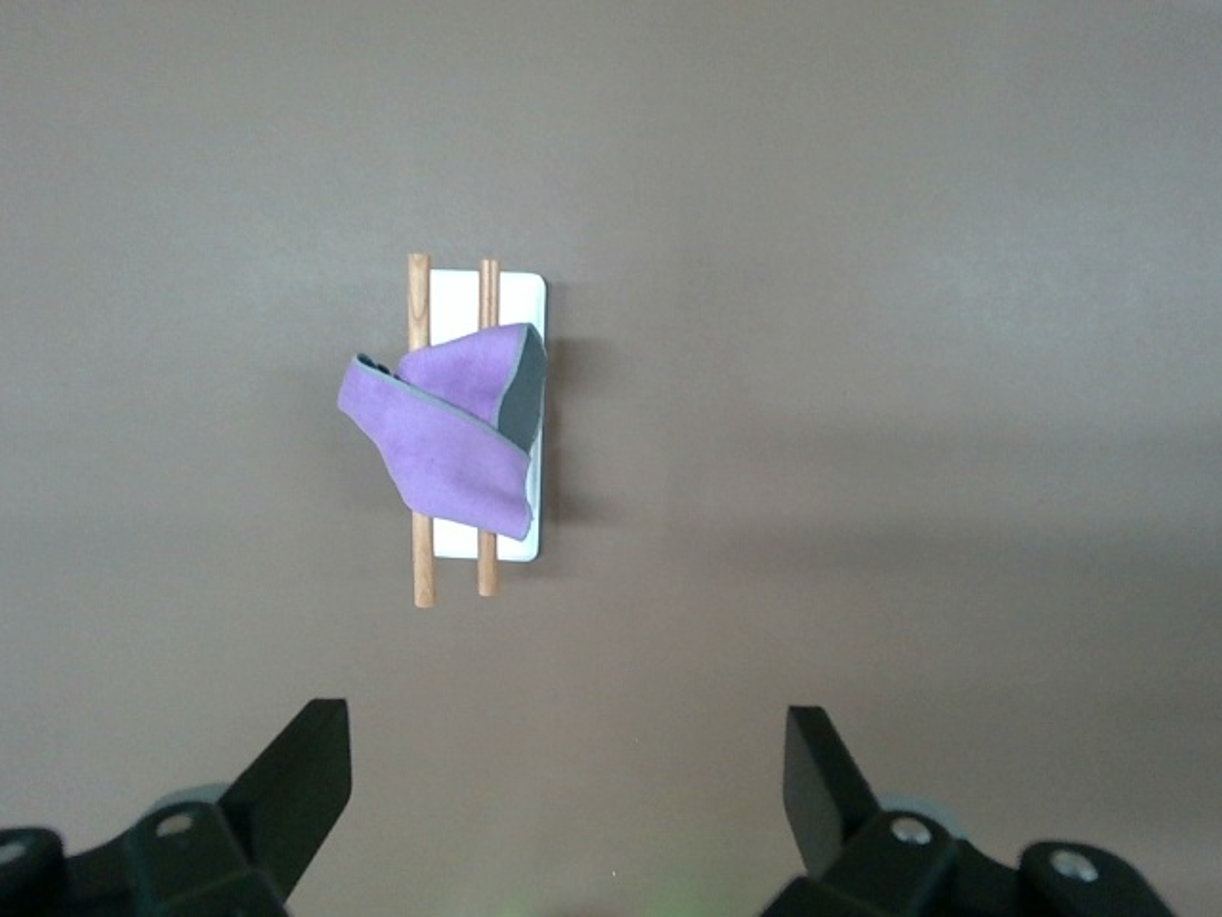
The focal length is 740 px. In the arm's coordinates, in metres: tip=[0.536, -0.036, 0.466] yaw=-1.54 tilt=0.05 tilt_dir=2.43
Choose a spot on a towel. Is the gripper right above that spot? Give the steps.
Towel: pixel (451, 421)
Spot straight below the gripper: (622, 472)
Offset right in the picture ≈ -0.109 m
Offset up in the picture ≈ 0.054 m
Picture right, in the arm's axes = (cos(yaw), sin(yaw)) = (cos(-1.54), sin(-1.54)) = (0.031, -1.000)
Picture up, in the arm's axes = (-sin(yaw), cos(yaw)) = (1.000, 0.031)
Move = offset right × picture right + offset up × picture up = -0.109 × (0.031, -1.000) + 0.054 × (1.000, 0.031) = (0.051, 0.111) m
Target = tip + move = (0.536, -0.036) + (0.051, 0.111) = (0.587, 0.075) m
Length of the move = √(0.051² + 0.111²) = 0.122 m
Lined up (within 0.02 m)? 0.122 ≥ 0.02, so no
